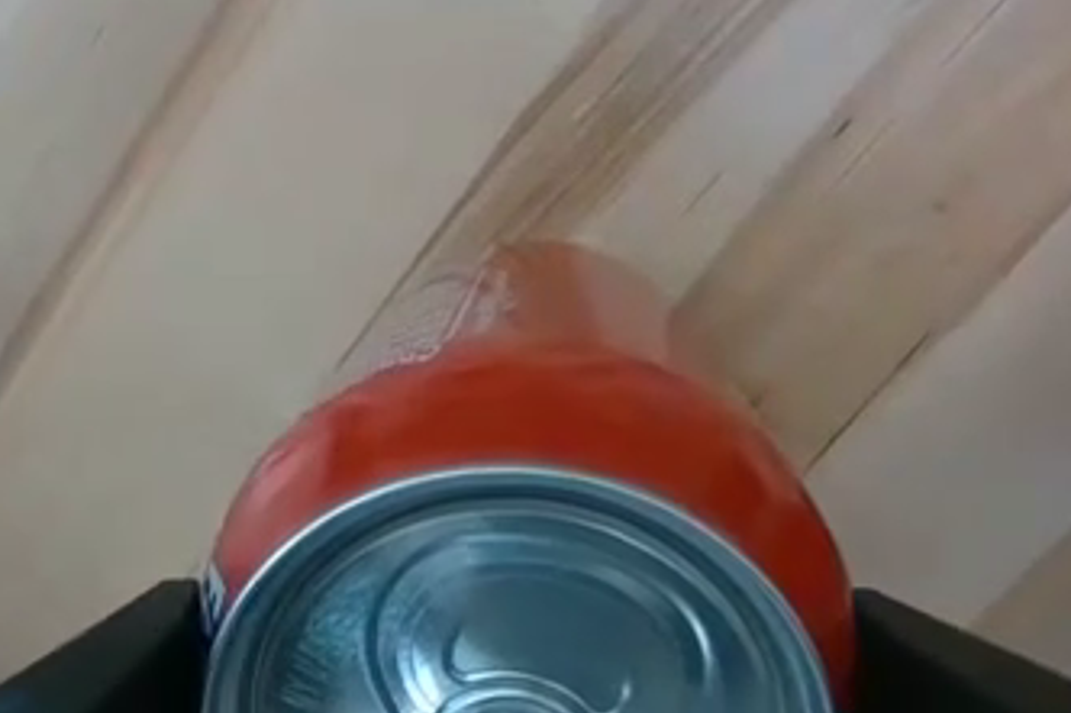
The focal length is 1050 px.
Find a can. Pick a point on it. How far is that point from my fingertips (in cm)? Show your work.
Where the fingertips would meet: pixel (522, 631), depth ≈ 11.0 cm
Can: pixel (533, 627), depth ≈ 8.7 cm
Forward = object depth - fingertip depth = 8.7 - 11.0 = -2.3 cm
Right of the fingertips ≈ -0.1 cm
Down from the fingertips ≈ -0.4 cm
Distance = √(forward² + right² + down²) = √((-2.3)² + (-0.1)² + (-0.4)²) = 2.3 cm
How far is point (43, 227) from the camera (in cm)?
20.1
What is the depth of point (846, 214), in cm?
18.6
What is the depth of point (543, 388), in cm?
8.7
